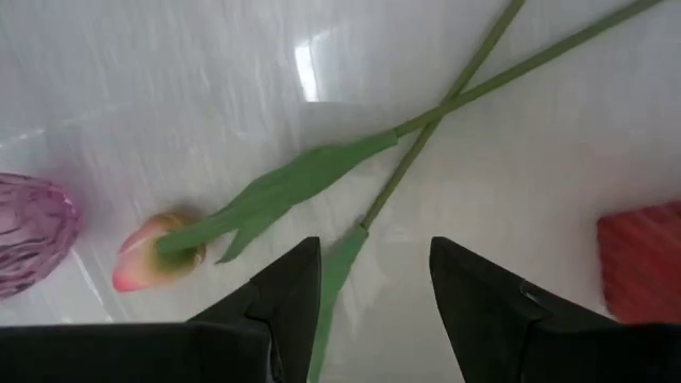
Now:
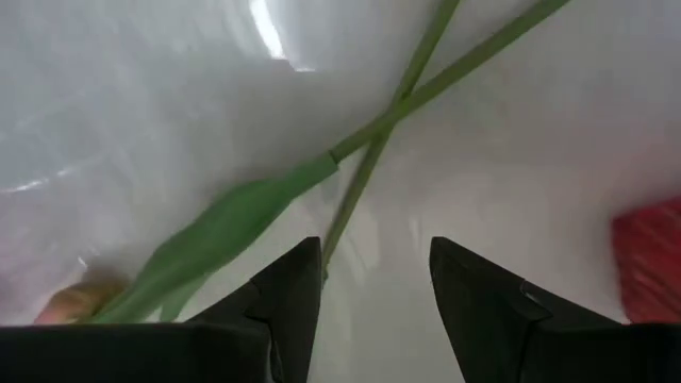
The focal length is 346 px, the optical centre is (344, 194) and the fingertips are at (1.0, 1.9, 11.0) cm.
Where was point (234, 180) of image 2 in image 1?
[315, 141]
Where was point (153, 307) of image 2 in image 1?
[232, 228]
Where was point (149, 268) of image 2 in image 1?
[239, 198]
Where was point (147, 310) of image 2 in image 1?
[228, 228]
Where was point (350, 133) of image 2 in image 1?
[409, 118]
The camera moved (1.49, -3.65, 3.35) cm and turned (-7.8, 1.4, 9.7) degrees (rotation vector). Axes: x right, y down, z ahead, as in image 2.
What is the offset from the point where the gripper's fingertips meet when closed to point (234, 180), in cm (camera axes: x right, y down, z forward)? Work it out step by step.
Match in image 1: (315, 141)
Lens distortion: small
With the camera's turn undone = (315, 141) rotated by (7.8, -1.4, -9.7) degrees = (293, 98)
Disparity in y = 98 − 180 = -82 px
Pixels from centre = 98 − 194 = -96 px
Depth = (focal length × move down − pixels from centre × move ahead) / disparity = (346 × (-3.65) − (-96) × 3.35) / (-82) = (-1262.9 − (-321.6)) / (-82) = -941.3 / (-82) = 11.5 cm
Right of the camera = (x − centre x) × depth / focal length = (234 − 344) × 11.5 / 346 = -3.7 cm
Down from the camera = (y − centre y) × depth / focal length = (180 − 194) × 11.5 / 346 = -0.5 cm
From the fingertips = (right, down, depth) − fingertips = (-3.7, -0.5, 11.5) − (1.0, 1.9, 11.0) = (-4.7, -2.4, 0.5) cm
Between the fingers? no
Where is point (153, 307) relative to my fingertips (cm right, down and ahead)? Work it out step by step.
Match in image 1: (232, 228)
Lens distortion: small
With the camera's turn undone = (232, 228) rotated by (7.8, -1.4, -9.7) degrees = (227, 200)
Disparity in y = 200 − 307 = -107 px
Pixels from centre = 200 − 194 = 6 px
Depth = (focal length × move down − pixels from centre × move ahead) / disparity = (346 × (-3.65) − 6 × 3.35) / (-107) = (-1262.9 − 20.1) / (-107) = -1283 / (-107) = 12.0 cm
Right of the camera = (x − centre x) × depth / focal length = (153 − 344) × 12.0 / 346 = -6.6 cm
Down from the camera = (y − centre y) × depth / focal length = (307 − 194) × 12.0 / 346 = 3.9 cm
From the fingertips = (right, down, depth) − fingertips = (-6.6, 3.9, 12.0) − (1.0, 1.9, 11.0) = (-7.6, 2.0, 1.0) cm
Between the fingers? no
